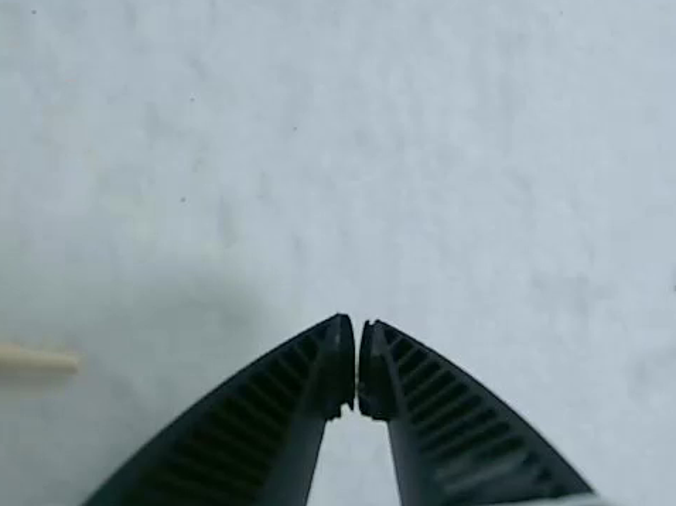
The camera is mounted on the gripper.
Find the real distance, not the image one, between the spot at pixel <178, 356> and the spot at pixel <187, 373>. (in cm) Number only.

0.4

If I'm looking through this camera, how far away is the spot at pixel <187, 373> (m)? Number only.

0.154

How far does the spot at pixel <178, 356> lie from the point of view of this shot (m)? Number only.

0.154

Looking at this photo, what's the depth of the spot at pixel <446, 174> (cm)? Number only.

19.2

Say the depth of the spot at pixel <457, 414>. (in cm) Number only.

10.1

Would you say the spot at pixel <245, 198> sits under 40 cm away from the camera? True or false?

True.

